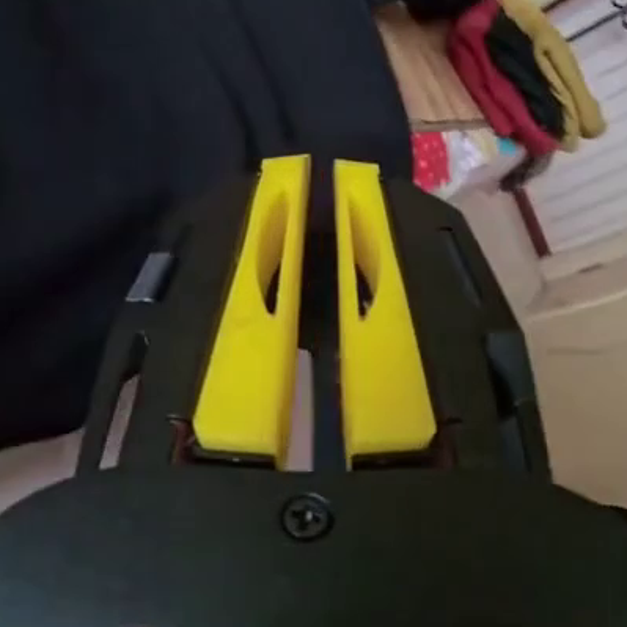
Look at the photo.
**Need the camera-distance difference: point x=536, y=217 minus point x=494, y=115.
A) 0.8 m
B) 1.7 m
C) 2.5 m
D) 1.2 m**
B

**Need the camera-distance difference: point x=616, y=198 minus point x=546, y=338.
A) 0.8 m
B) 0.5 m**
B

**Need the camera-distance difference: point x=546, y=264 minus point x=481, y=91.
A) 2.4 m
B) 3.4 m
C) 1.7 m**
C

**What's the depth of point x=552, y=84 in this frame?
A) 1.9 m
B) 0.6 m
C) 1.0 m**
B

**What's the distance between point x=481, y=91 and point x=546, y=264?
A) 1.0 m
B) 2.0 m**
B

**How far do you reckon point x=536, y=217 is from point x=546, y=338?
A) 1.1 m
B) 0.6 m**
A

